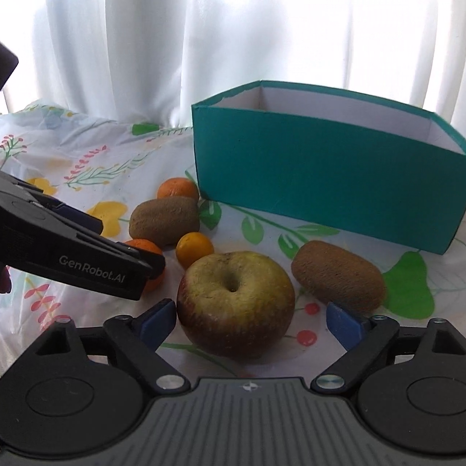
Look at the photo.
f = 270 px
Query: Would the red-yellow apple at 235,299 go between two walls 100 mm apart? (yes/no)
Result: yes
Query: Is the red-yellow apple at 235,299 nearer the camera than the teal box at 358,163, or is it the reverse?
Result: red-yellow apple
